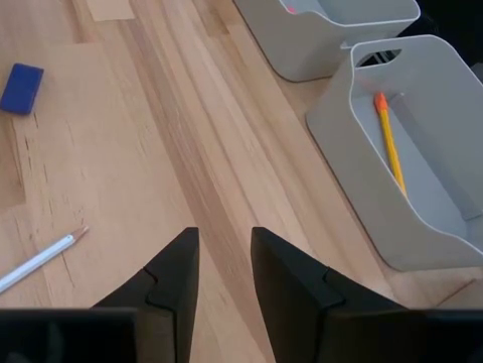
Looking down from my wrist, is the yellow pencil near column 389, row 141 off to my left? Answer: no
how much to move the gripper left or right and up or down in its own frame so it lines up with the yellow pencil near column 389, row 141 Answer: right by 18.8 cm, then down by 2.1 cm
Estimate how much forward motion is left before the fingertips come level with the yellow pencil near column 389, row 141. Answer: 23.6 cm
